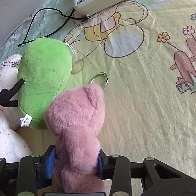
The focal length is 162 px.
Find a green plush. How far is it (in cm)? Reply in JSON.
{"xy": [44, 81], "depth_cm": 20.5}
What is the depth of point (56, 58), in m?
0.20
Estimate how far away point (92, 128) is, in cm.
13.7
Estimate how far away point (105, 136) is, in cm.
18.0
